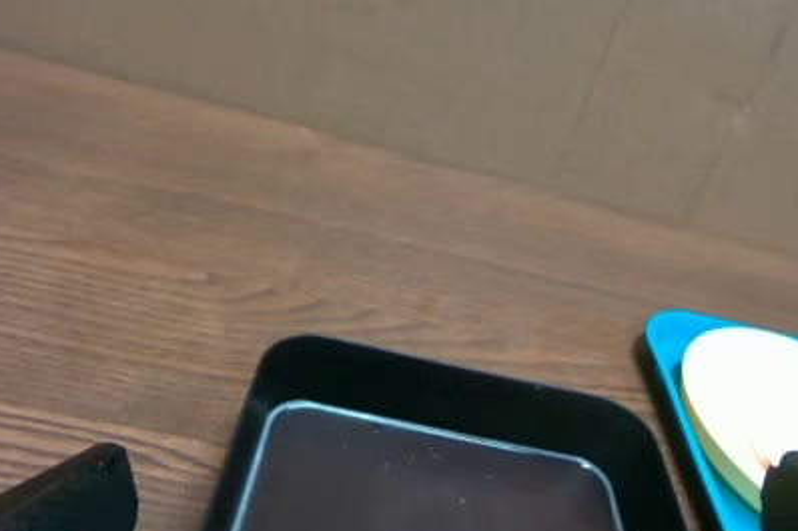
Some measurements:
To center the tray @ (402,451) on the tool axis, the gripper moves 23 mm to the left and 150 mm down.
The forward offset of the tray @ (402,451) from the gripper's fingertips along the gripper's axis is 165 mm.
